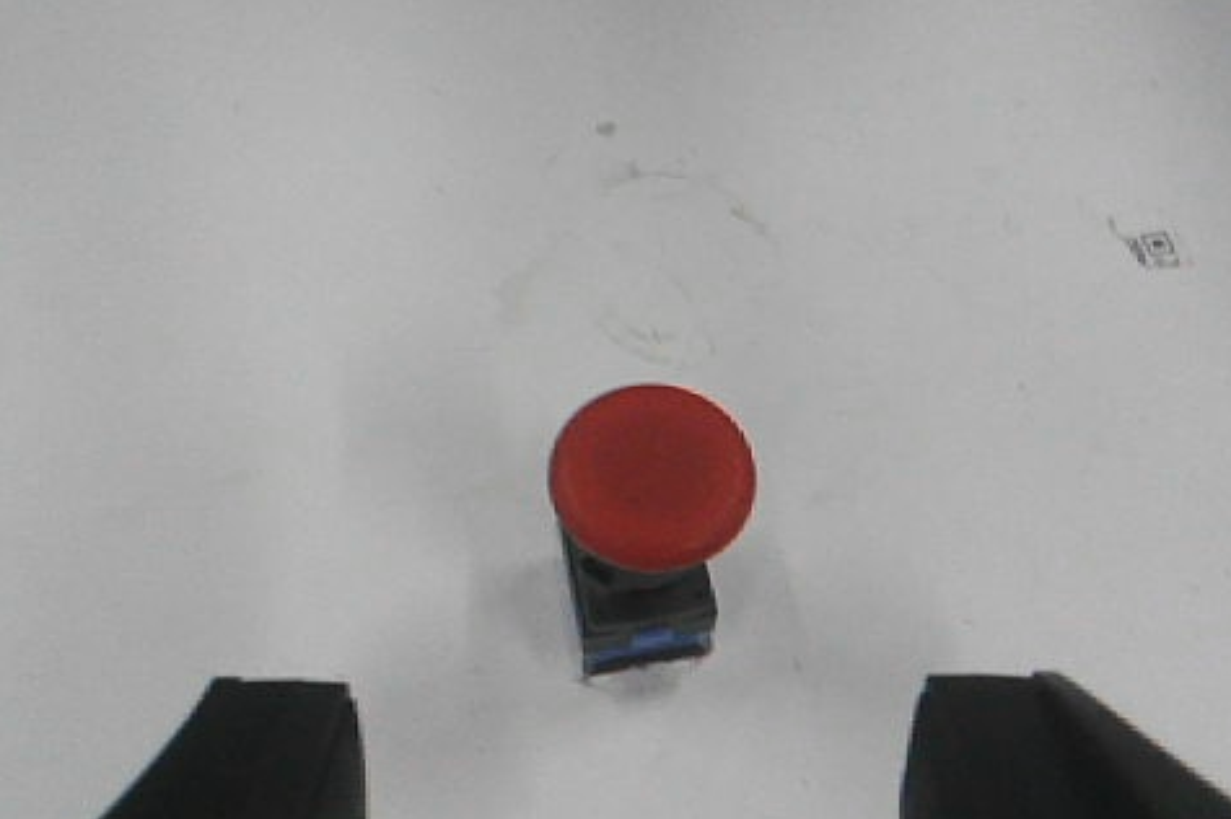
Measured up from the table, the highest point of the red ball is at 7.9 centimetres.
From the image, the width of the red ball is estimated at 3.8 centimetres.
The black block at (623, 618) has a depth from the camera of 27.0 centimetres.
